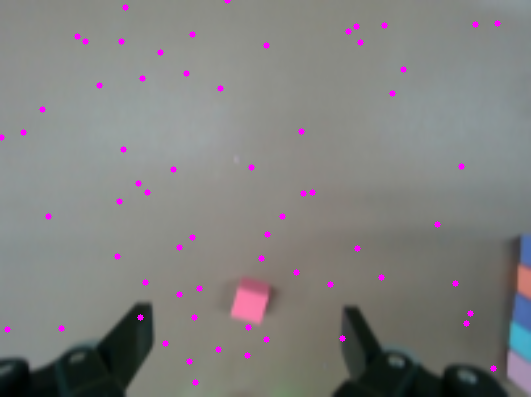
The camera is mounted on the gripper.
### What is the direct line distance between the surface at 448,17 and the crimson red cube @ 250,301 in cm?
About 64.3 cm.

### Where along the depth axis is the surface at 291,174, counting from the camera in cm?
About 63.2 cm.

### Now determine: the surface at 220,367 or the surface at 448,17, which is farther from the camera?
The surface at 220,367.

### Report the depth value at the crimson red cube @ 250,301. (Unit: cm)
About 61.6 cm.

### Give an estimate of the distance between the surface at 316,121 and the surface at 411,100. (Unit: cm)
About 18.4 cm.

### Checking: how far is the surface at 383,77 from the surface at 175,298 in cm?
About 60.9 cm.

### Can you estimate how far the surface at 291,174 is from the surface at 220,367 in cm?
About 44.9 cm.

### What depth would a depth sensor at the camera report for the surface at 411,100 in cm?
About 60.5 cm.

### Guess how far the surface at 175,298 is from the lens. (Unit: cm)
About 67.8 cm.

